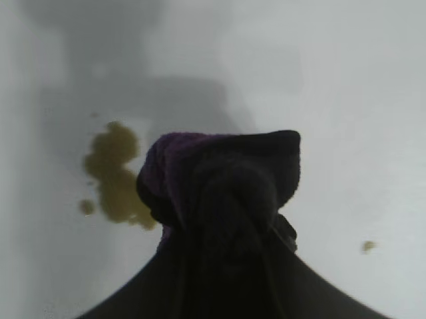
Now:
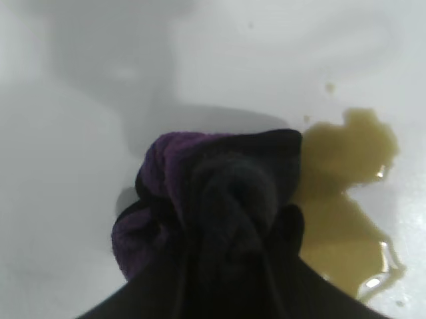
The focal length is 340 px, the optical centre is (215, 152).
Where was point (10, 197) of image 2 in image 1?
out of view
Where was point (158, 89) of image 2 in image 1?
out of view
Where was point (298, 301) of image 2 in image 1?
on the gripper
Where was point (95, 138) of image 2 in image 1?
out of view
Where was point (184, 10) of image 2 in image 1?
out of view
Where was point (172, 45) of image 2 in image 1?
out of view
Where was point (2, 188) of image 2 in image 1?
out of view
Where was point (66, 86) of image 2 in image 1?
out of view
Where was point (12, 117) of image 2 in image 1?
out of view
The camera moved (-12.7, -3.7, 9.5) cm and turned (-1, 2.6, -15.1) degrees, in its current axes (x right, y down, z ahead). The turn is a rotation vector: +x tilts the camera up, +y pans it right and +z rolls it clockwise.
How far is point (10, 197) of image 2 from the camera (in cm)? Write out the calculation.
Same point in image 1: out of view, so can't triangulate
Depth by eye ≈ 14.1 cm
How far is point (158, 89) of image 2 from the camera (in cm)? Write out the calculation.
Same point in image 1: out of view, so can't triangulate
Depth by eye ≈ 12.5 cm
